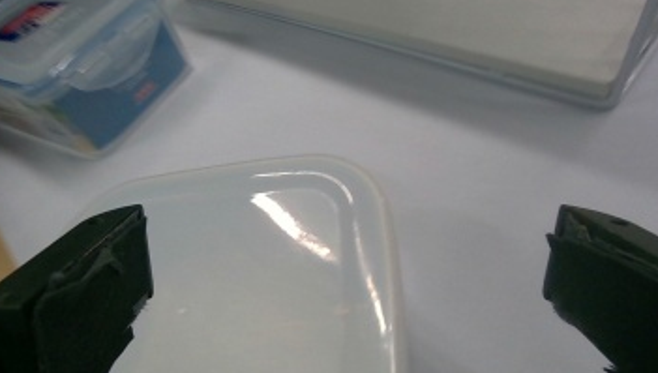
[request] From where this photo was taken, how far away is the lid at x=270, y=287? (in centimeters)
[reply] About 19.1 centimeters.
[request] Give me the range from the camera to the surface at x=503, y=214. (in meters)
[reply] About 0.187 meters.
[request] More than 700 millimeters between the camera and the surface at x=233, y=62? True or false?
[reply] False.
